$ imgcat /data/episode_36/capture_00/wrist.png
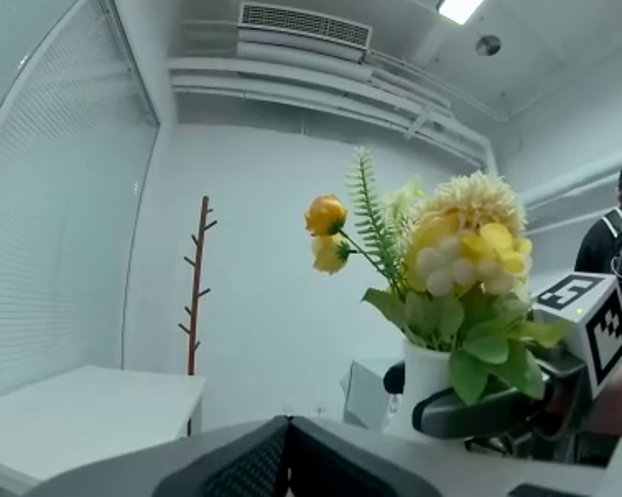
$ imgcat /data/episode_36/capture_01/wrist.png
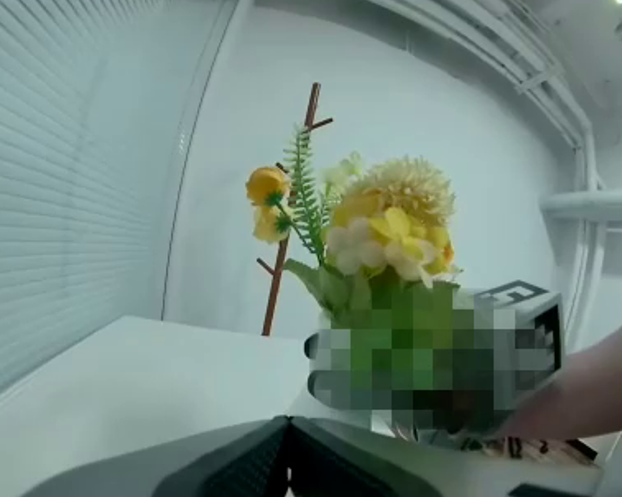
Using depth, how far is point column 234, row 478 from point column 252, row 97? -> Roughly 1.50 metres.
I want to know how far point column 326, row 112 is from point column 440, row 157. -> Roughly 0.76 metres.
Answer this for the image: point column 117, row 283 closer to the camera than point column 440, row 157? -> Yes.
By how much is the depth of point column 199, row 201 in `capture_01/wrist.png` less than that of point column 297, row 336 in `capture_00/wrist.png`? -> 0.48 metres.
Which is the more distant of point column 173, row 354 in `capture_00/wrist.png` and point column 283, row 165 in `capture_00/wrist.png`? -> Point column 283, row 165 in `capture_00/wrist.png`.
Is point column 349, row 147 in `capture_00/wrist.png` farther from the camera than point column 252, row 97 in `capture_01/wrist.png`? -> Yes.
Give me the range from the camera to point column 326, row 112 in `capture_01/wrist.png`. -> Roughly 1.34 metres.
